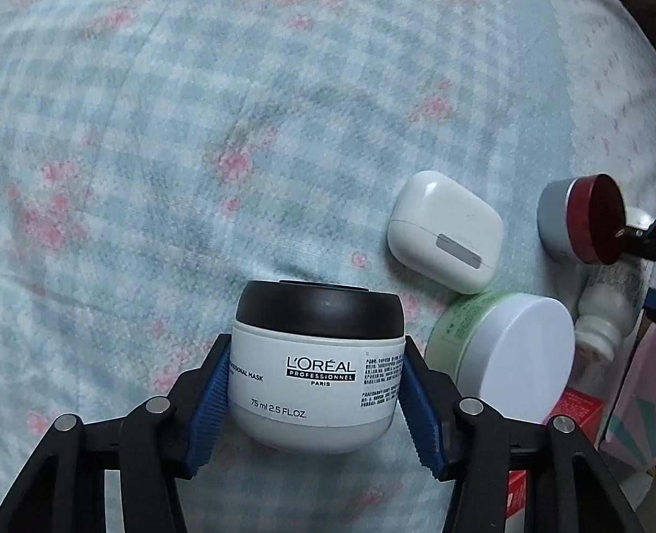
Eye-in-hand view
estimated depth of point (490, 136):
154 mm.
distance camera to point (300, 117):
126 mm.
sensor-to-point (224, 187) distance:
120 mm.
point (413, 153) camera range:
141 mm.
